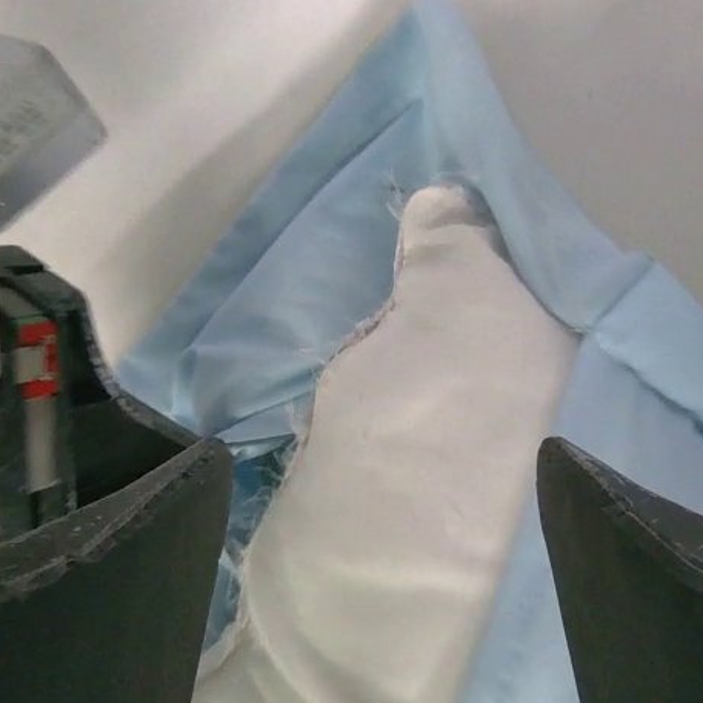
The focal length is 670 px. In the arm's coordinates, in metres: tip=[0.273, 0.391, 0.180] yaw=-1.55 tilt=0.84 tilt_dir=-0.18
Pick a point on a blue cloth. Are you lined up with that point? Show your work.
Blue cloth: pixel (231, 342)
Where the gripper would land if lowered straight down: (308, 384)
Gap right in the picture ≈ -0.036 m
Gap up in the picture ≈ 0.022 m
Picture right, in the arm's axes = (cos(yaw), sin(yaw)) = (cos(-1.55), sin(-1.55)) = (0.021, -1.000)
Picture up, in the arm's axes = (-sin(yaw), cos(yaw)) = (1.000, 0.021)
Move = gap right × picture right + gap up × picture up = -0.036 × (0.021, -1.000) + 0.022 × (1.000, 0.021) = (0.021, 0.036) m
Target = tip + move = (0.273, 0.391) + (0.021, 0.036) = (0.294, 0.427) m
Length of the move = √(0.021² + 0.036²) = 0.042 m
Lined up (within 0.02 m)? 0.042 ≥ 0.02, so no
